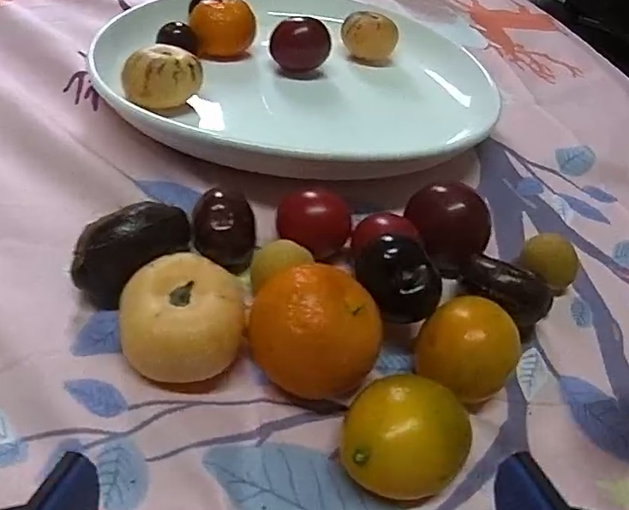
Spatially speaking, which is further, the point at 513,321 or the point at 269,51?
the point at 269,51

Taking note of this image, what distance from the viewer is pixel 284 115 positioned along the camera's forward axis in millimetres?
298

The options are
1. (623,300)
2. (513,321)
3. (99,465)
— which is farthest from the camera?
(623,300)

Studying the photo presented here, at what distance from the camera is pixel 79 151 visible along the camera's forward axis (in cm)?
25.0

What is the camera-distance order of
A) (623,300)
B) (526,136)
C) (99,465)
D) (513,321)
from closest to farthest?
(99,465), (513,321), (623,300), (526,136)

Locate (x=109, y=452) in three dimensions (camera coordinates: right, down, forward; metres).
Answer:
(-0.065, 0.061, 0.148)

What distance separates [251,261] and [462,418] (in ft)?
0.36

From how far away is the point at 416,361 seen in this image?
177mm

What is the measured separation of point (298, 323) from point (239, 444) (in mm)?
44

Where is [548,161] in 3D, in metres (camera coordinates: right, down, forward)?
(0.155, -0.065, 0.323)

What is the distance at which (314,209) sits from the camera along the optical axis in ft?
0.70

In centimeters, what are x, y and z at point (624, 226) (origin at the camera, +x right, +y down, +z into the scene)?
(19.3, -2.2, 28.8)

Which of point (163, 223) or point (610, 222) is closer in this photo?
point (163, 223)

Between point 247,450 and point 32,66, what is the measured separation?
0.32 meters

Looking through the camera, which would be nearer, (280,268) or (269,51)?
(280,268)

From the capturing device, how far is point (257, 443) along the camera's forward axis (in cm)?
15.9

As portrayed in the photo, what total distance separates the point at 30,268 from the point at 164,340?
0.08m

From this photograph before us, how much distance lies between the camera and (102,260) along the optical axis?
17.7cm

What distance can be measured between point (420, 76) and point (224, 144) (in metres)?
0.20

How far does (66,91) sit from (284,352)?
24.6 cm

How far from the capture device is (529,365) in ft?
0.66

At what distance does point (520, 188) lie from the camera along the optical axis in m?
0.30

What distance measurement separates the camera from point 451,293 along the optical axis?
0.735 feet
